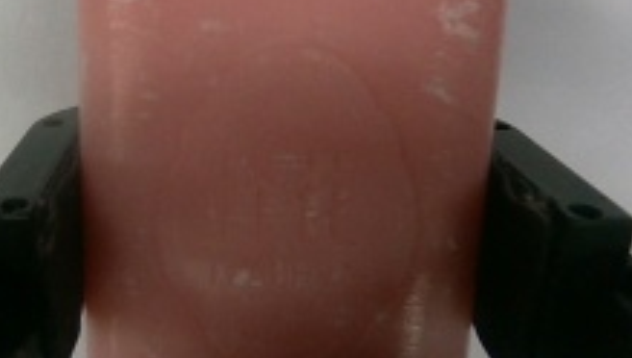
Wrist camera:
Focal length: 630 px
So is the spot at (275, 212) further from the camera than 20 cm, would you say? (yes/no)
No
Would the spot at (613, 168) be farther from the viewpoint than the spot at (474, 41)? (yes/no)
Yes
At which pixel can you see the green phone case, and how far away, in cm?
I don't see the green phone case anywhere in the frame.
Give the pixel coordinates of a pink soap bar.
(292, 171)
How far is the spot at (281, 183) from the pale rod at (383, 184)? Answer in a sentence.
I can't tell, because I don't see any pale rod.
